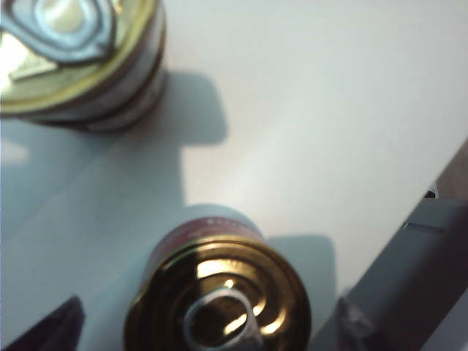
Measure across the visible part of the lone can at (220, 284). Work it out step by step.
Real span ≈ 4.6 cm
Edges: (142, 284), (301, 284)
Apparent span = 301 − 142 = 159 px
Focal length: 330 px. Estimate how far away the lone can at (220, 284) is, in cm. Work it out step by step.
Distance from the camera = focal length × real span ÷ apparent span = 330 × 4.6 ÷ 159 = 9.5 cm
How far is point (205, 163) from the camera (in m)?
0.129
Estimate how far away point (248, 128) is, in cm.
13.2
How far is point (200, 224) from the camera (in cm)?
11.5
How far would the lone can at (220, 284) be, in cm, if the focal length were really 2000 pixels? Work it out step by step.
Distance from the camera = focal length × real span ÷ apparent span = 2000 × 4.6 ÷ 159 = 57.9 cm
